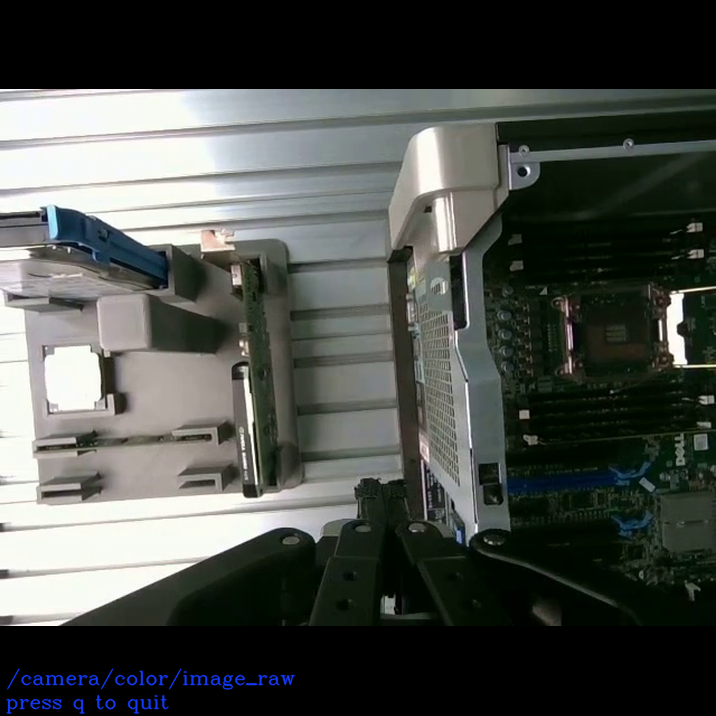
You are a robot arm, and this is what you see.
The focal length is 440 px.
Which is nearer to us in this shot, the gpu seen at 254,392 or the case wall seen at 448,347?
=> the case wall
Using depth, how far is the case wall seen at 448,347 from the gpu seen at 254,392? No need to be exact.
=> about 13 centimetres
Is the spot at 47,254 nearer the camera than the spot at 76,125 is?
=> yes
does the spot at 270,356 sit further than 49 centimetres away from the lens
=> no
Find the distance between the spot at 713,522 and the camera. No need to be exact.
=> about 36 centimetres
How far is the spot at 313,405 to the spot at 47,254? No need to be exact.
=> about 21 centimetres
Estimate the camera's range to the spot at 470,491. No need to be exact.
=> about 21 centimetres
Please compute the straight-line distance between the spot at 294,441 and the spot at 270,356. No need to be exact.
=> about 8 centimetres
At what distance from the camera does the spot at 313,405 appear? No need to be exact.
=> about 37 centimetres
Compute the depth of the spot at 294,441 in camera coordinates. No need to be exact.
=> about 37 centimetres
